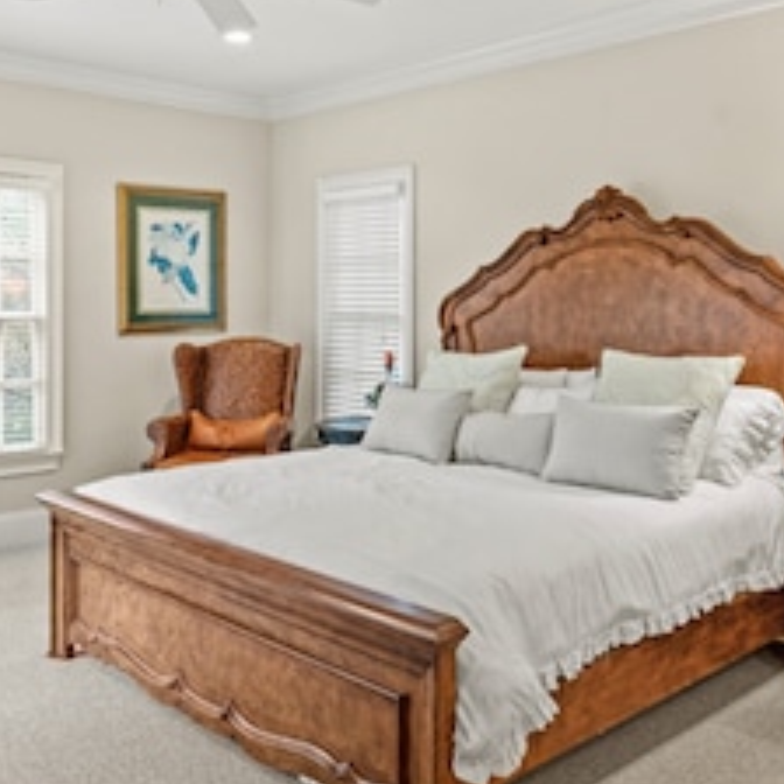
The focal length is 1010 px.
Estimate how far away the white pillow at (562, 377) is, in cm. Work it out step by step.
Opposite edges: (519, 379), (595, 379)
Actual span ≈ 35.7 cm
Span in pixels = 595 - 519 = 76 px
Depth = focal length · actual span / span in pixels = 1010 · 35.7 / 76 = 474.4 cm
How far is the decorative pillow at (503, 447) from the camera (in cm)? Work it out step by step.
Opposite edges: (455, 443), (550, 443)
Actual span ≈ 39.6 cm
Span in pixels = 550 - 455 = 95 px
Depth = focal length · actual span / span in pixels = 1010 · 39.6 / 95 = 421.0 cm
